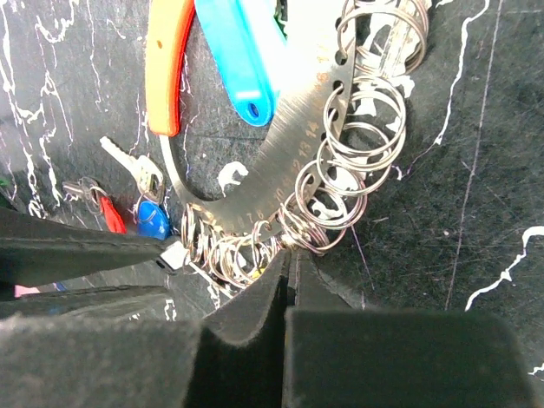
Input: In which direction, left or right, would the bare silver key at (140, 167) travel across the frame if it were brought toward the middle?
Output: right
Input: In a sideways sweep starting at the far left edge of the camera view, does the gripper line up with the bare silver key at (140, 167) after or before its current spot?
Output: before
